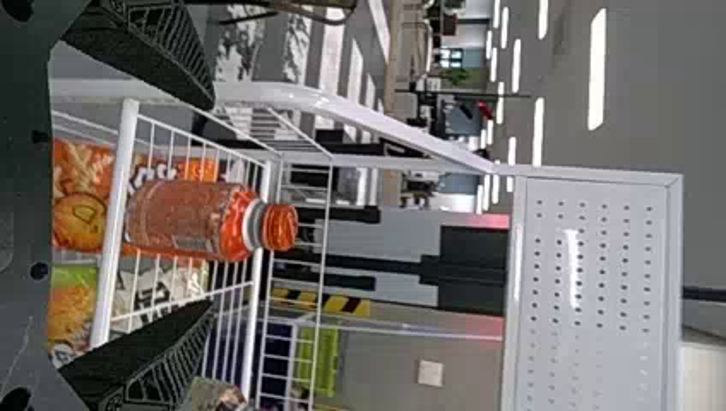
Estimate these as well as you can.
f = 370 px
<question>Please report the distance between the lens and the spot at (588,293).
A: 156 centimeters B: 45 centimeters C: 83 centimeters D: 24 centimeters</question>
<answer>B</answer>
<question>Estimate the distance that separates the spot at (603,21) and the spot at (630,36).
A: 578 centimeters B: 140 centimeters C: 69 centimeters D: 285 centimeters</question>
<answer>C</answer>
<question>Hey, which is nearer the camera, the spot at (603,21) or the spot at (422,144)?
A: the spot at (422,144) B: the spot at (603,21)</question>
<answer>A</answer>
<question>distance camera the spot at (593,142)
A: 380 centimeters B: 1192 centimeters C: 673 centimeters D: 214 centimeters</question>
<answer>A</answer>
